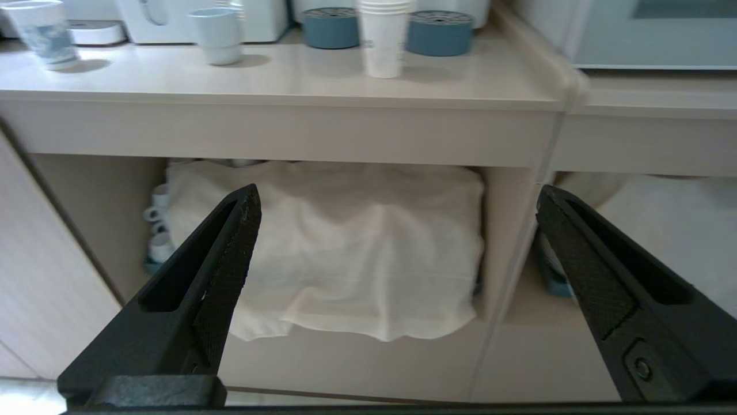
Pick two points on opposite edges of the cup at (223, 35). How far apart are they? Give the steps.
Actual size ≈ 6.9 cm
Edges: (194, 39), (239, 33)
Size in pixels = √((239 − 194)² + (39 − 33)²) = 45 px
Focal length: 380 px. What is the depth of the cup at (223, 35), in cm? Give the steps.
Distance = focal length × actual size ÷ size in pixels = 380 × 6.9 ÷ 45 = 58.3 cm
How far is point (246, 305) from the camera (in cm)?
82.4
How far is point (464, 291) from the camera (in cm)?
79.4
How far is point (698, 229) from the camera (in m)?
0.698
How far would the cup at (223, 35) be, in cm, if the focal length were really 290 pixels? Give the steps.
Distance = focal length × actual size ÷ size in pixels = 290 × 6.9 ÷ 45 = 44.5 cm
